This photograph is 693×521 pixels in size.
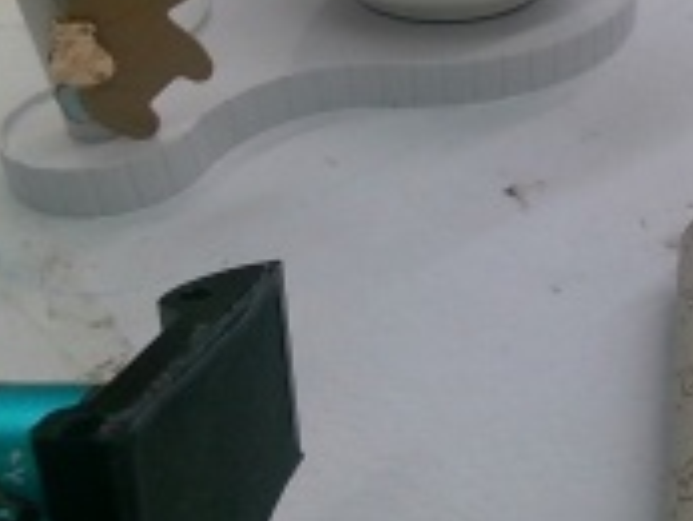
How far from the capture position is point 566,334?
0.675 ft

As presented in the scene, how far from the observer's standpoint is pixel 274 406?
3.94 inches

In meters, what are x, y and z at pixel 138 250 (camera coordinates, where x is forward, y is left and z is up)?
(0.250, 0.054, 0.002)

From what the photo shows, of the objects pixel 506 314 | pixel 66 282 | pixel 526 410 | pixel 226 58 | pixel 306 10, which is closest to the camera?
pixel 526 410

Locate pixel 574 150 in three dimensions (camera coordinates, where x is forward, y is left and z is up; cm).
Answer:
(26.7, -7.2, 3.5)

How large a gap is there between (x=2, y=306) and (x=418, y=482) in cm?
12.0

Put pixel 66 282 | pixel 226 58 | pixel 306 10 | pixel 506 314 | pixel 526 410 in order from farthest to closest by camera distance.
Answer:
pixel 306 10 > pixel 226 58 > pixel 66 282 > pixel 506 314 > pixel 526 410

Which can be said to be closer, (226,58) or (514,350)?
(514,350)

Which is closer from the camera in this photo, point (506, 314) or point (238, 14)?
point (506, 314)

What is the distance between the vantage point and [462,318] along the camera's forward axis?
0.214 m

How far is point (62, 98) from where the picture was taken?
265 millimetres

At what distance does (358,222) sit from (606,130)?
9.0cm

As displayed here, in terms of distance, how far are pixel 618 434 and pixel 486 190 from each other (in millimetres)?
97

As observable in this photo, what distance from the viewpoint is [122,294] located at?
0.237m

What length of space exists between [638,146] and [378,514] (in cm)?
15.4

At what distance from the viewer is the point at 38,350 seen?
224 millimetres

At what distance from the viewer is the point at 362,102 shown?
0.299 metres

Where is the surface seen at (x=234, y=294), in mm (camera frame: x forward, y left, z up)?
(98, 11, -4)

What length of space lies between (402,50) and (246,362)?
22.3 centimetres

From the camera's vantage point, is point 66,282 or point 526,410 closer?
point 526,410

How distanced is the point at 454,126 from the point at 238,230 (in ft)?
0.262

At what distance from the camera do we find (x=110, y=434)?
0.238 ft

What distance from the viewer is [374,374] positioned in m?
0.204
